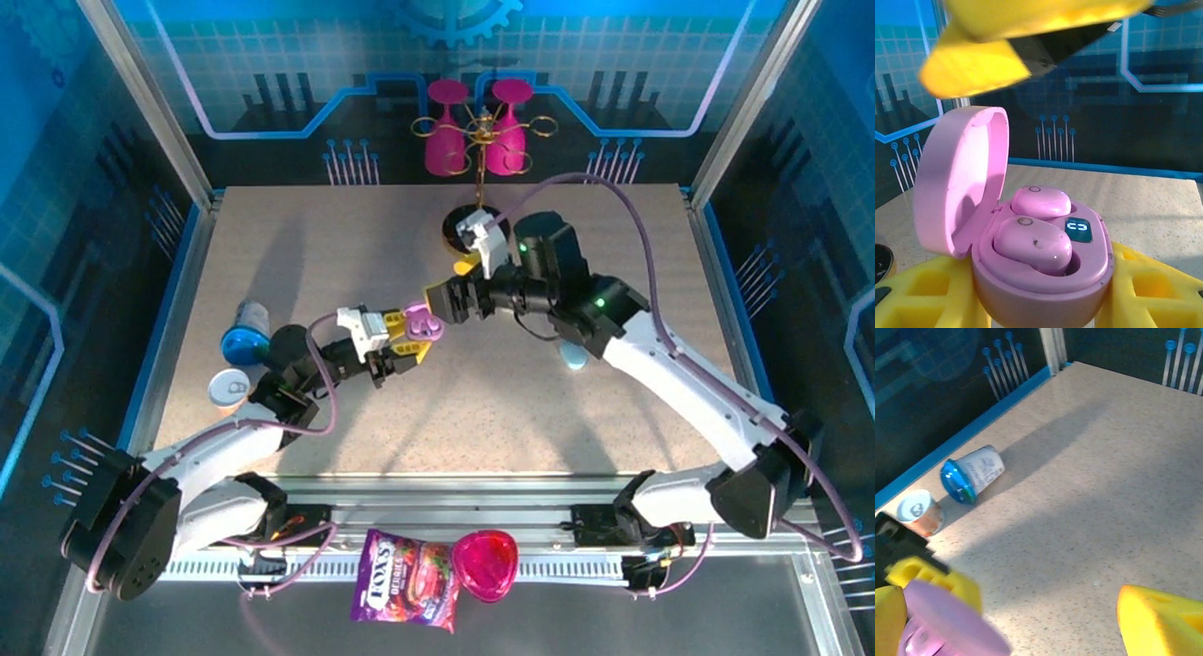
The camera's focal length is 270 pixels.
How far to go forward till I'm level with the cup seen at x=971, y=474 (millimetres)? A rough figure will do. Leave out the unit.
412
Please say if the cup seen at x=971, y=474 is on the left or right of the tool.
left
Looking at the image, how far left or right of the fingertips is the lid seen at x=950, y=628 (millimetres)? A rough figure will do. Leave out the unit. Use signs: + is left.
24
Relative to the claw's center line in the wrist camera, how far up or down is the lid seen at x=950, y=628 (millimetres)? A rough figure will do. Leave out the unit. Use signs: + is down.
21
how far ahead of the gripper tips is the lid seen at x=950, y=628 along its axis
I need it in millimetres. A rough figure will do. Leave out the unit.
5
